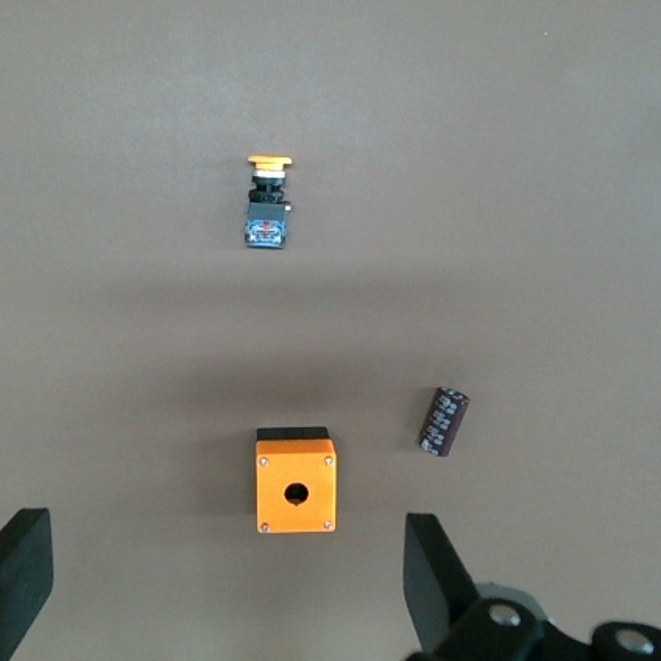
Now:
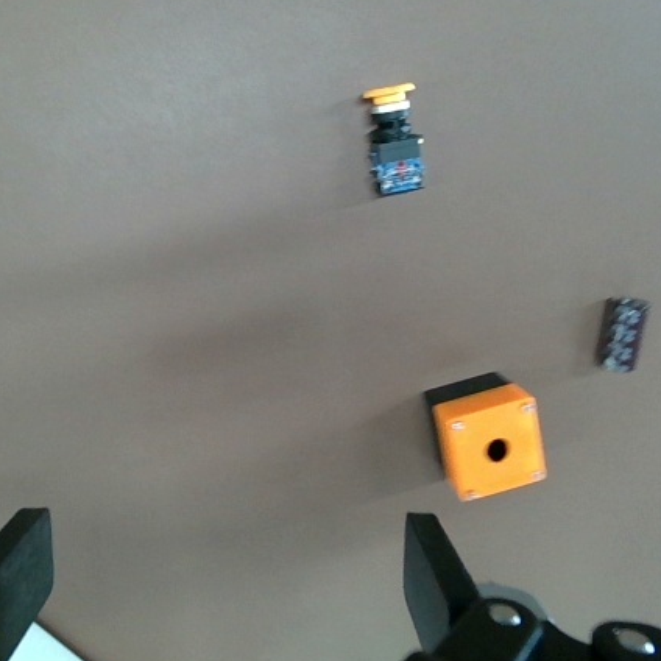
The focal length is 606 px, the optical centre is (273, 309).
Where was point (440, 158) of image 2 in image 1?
[306, 227]
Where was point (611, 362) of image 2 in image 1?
[426, 444]
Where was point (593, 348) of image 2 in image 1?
[418, 428]
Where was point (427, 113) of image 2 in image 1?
[305, 186]
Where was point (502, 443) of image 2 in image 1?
[302, 488]
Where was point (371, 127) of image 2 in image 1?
[251, 186]
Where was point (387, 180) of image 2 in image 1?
[252, 234]
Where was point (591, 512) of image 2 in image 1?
[391, 579]
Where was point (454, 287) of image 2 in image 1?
[301, 342]
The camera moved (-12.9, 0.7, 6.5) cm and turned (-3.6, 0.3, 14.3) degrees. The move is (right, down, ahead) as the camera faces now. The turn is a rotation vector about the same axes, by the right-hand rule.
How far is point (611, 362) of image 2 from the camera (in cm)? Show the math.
In image 1: (426, 444)
Lens distortion: small
Without the rotation = (426, 444) rotated by (3.6, -0.3, -14.3) degrees = (445, 364)
Disparity in x = 445 - 611 = -166 px
Pixels from centre = 445 - 273 = 172 px
Depth = (focal length * move right - pixels from centre * move ahead) / disparity = (606 * (-12.9) - 172 * 6.5) / (-166) = (-7817.4 - 1118) / (-166) = -8935.4 / (-166) = 53.8 cm
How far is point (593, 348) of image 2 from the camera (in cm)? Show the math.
In image 1: (418, 428)
Lens distortion: small
Without the rotation = (418, 428) rotated by (3.6, -0.3, -14.3) degrees = (433, 351)
Disparity in x = 433 - 593 = -160 px
Pixels from centre = 433 - 273 = 160 px
Depth = (focal length * move right - pixels from centre * move ahead) / disparity = (606 * (-12.9) - 160 * 6.5) / (-160) = (-7817.4 - 1040) / (-160) = -8857.4 / (-160) = 55.4 cm
